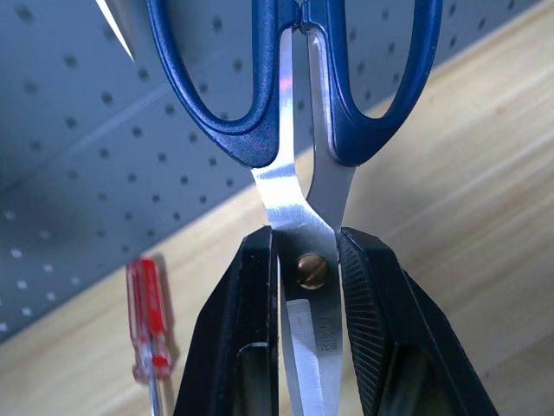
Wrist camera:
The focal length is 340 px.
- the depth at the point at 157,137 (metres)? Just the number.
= 0.220
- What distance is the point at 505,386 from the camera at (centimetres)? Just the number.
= 14.0
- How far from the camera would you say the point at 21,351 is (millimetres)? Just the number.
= 271
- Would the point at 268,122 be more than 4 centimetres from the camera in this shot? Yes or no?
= yes
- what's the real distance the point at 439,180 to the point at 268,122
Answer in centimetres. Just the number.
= 15.8
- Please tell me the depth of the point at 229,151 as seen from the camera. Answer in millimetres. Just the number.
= 87
